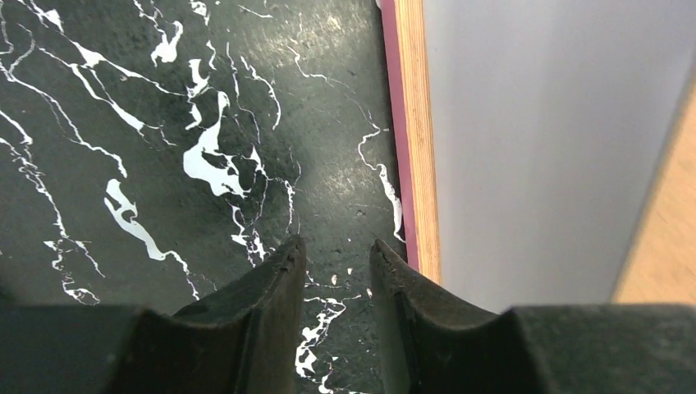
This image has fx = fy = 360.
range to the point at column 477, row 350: 3.9 centimeters
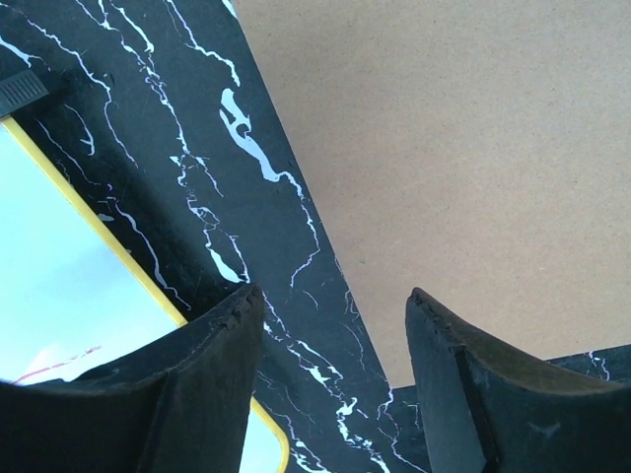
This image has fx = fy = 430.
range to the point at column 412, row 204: 22.5 centimeters
